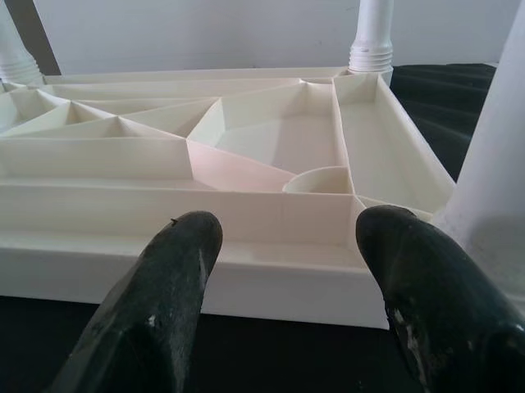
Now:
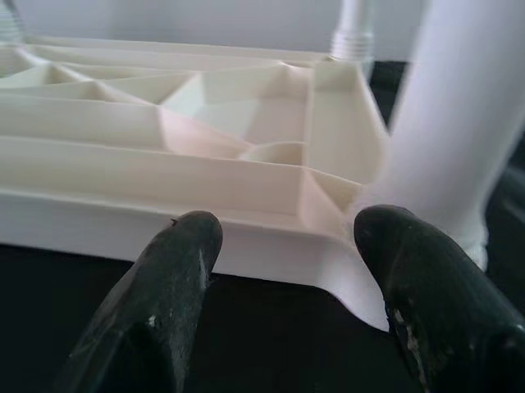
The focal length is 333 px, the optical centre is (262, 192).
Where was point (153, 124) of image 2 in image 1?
[181, 157]
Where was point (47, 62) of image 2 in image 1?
[68, 101]
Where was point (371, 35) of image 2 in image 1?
[389, 45]
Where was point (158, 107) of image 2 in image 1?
[184, 139]
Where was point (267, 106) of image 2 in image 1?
[291, 127]
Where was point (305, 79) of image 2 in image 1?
[328, 95]
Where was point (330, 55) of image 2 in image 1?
[350, 68]
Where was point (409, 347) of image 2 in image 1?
on the gripper
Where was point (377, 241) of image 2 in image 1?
on the gripper
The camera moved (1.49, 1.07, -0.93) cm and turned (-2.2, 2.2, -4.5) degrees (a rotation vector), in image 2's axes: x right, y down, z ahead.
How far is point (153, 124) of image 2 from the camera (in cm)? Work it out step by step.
In image 1: (181, 157)
Lens distortion: small
With the camera's turn undone = (181, 157) rotated by (2.2, -2.2, 4.5) degrees = (170, 137)
Disparity in x = 170 - 153 = 17 px
Pixels from centre = 170 - 262 = -92 px
Depth = (focal length * move right - pixels from centre * move ahead) / disparity = (333 * 1.49 - (-92) * (-0.93)) / 17 = (496.17 - 85.56) / 17 = 410.61 / 17 = 24.2 cm
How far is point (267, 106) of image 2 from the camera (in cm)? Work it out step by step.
In image 1: (291, 127)
Lens distortion: small
With the camera's turn undone = (291, 127) rotated by (2.2, -2.2, 4.5) degrees = (284, 116)
Disparity in x = 284 - 267 = 17 px
Pixels from centre = 284 - 262 = 22 px
Depth = (focal length * move right - pixels from centre * move ahead) / disparity = (333 * 1.49 - 22 * (-0.93)) / 17 = (496.17 - (-20.46)) / 17 = 516.63 / 17 = 30.4 cm
